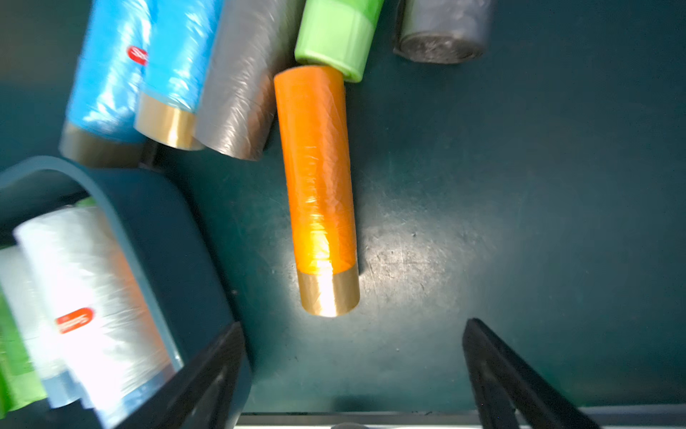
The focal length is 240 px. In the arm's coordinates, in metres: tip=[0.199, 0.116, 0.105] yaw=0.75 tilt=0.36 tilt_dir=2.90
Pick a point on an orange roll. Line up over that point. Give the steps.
Orange roll: at (316, 178)
Going straight down, the gripper lands at: (374, 252)
Gap right in the image ~ -0.035 m
Gap up in the image ~ 0.056 m
Image right, in the arm's axes = (cos(yaw), sin(yaw)) = (cos(0.75), sin(0.75)) = (0.732, 0.682)
Image up, in the arm's axes = (-sin(yaw), cos(yaw)) = (-0.682, 0.732)
Move = gap right * image right + gap up * image up = -0.035 * (0.732, 0.682) + 0.056 * (-0.682, 0.732) = (-0.064, 0.017) m
Goal = tip + move = (0.199, 0.116) + (-0.064, 0.017) = (0.135, 0.133) m
Distance to move = sqrt((-0.064)**2 + 0.017**2) = 0.066 m
Already lined up (within 0.02 m)? 0.066 >= 0.02, so no
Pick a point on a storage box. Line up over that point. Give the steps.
Storage box: at (156, 208)
Going straight down, the gripper lands at: (374, 252)
Gap right in the image ~ -0.153 m
Gap up in the image ~ 0.035 m
Image right, in the arm's axes = (cos(yaw), sin(yaw)) = (cos(0.75), sin(0.75)) = (0.732, 0.682)
Image up, in the arm's axes = (-sin(yaw), cos(yaw)) = (-0.682, 0.732)
Move = gap right * image right + gap up * image up = -0.153 * (0.732, 0.682) + 0.035 * (-0.682, 0.732) = (-0.136, -0.079) m
Goal = tip + move = (0.199, 0.116) + (-0.136, -0.079) = (0.063, 0.037) m
Distance to move = sqrt((-0.136)**2 + (-0.079)**2) = 0.157 m
Already lined up (within 0.02 m)? 0.157 >= 0.02, so no
